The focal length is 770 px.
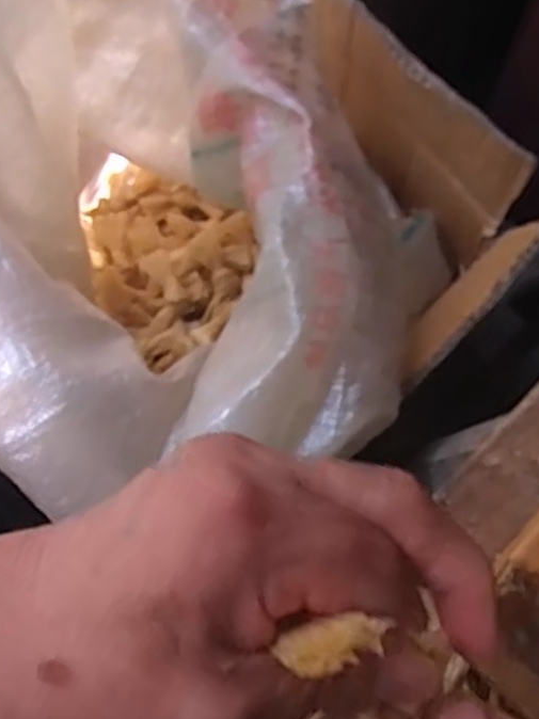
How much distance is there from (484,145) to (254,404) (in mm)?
254

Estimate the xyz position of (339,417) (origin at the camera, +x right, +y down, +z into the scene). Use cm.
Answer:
(3.5, 2.9, 38.8)

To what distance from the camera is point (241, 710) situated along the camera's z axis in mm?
165

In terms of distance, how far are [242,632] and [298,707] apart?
0.026 m

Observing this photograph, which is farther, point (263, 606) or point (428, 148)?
point (428, 148)

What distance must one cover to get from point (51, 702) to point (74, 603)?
2.1cm

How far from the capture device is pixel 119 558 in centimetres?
16.3

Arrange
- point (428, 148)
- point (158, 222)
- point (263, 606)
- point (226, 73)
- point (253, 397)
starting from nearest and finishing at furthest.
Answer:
point (263, 606) → point (253, 397) → point (226, 73) → point (428, 148) → point (158, 222)

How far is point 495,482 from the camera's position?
34.6 cm

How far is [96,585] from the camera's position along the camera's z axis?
164 mm

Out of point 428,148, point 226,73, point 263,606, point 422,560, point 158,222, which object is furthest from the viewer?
point 158,222

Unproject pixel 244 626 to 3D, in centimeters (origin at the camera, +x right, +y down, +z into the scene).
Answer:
(-0.5, 5.6, 16.3)

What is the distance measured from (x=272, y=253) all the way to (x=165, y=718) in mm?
255

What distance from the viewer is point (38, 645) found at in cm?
16.5

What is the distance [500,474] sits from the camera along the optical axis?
347 mm

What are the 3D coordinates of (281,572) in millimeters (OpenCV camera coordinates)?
(2, 45, 164)

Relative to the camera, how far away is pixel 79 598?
16.5cm

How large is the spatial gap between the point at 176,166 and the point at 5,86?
0.542ft

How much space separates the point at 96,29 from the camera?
528 millimetres

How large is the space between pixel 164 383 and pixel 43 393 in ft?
0.203

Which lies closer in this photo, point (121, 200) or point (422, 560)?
point (422, 560)

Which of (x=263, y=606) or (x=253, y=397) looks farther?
(x=253, y=397)

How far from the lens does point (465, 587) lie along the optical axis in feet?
0.636
